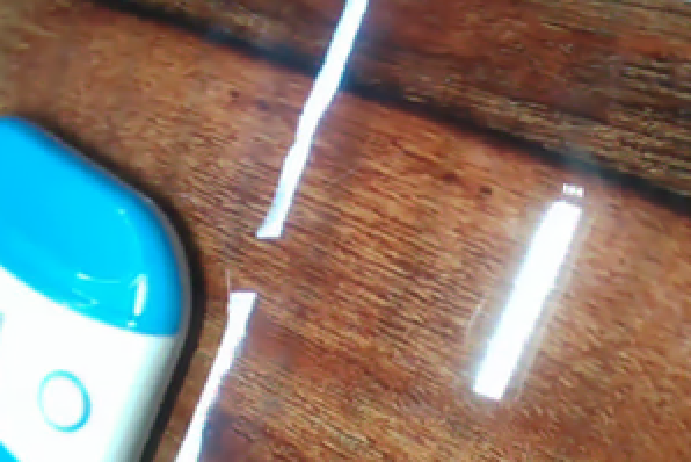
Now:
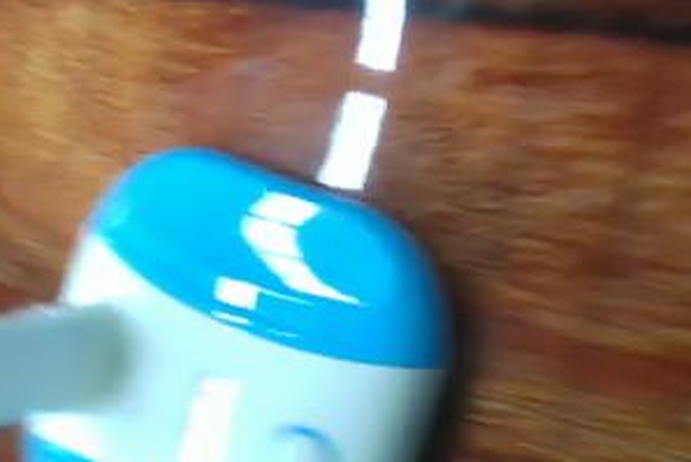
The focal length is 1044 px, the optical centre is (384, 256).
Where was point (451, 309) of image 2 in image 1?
[200, 287]
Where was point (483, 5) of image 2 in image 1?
[239, 36]
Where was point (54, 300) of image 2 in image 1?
out of view
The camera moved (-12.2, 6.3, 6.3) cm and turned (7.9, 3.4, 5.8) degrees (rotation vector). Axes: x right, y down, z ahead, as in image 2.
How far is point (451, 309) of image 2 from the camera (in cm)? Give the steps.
Match in image 1: (200, 287)
Lens distortion: small
Without the rotation = (200, 287) rotated by (-7.9, -3.4, -5.8) degrees = (144, 456)
Disparity in x = 144 - 451 = -307 px
Pixels from centre = 144 - 384 = -240 px
Depth = (focal length * move right - pixels from centre * move ahead) / disparity = (1044 * (-12.2) - (-240) * 6.3) / (-307) = (-12736.8 - (-1512)) / (-307) = -11224.8 / (-307) = 36.6 cm
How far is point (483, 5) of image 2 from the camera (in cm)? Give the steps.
Match in image 1: (239, 36)
Lens distortion: small
Without the rotation = (239, 36) rotated by (-7.9, -3.4, -5.8) degrees = (164, 200)
Disparity in x = 164 - 483 = -319 px
Pixels from centre = 164 - 384 = -220 px
Depth = (focal length * move right - pixels from centre * move ahead) / disparity = (1044 * (-12.2) - (-220) * 6.3) / (-319) = (-12736.8 - (-1386)) / (-319) = -11350.8 / (-319) = 35.6 cm
